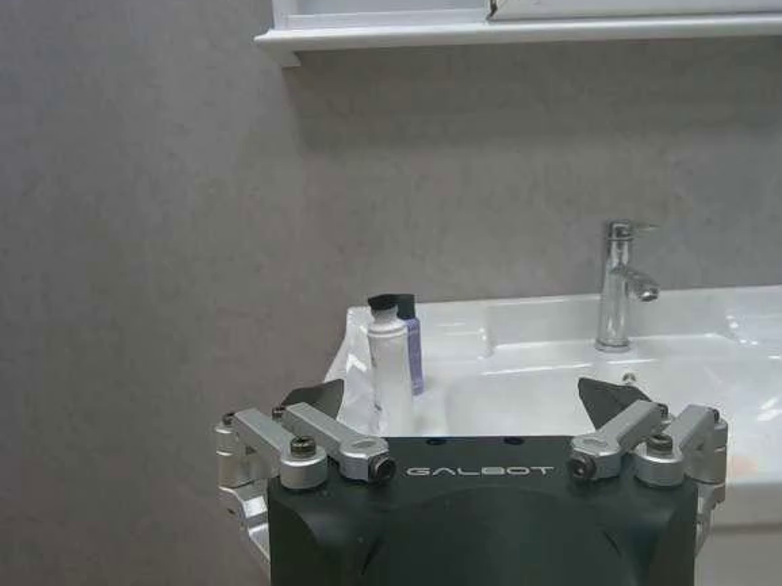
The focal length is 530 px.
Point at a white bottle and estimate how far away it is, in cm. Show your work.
Position in the image: (386, 332)
Opposite edges: (372, 367), (409, 363)
Span in the image = √((409 - 372)² + (367 - 363)²) = 37 px
Physical span ≈ 3.7 cm
Depth = focal length × physical span / span in the image = 530 × 3.7 / 37 = 53.0 cm
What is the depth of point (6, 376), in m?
0.83
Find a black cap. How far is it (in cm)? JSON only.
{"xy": [386, 298], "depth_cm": 52.1}
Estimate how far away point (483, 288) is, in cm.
83.8
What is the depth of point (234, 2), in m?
0.76
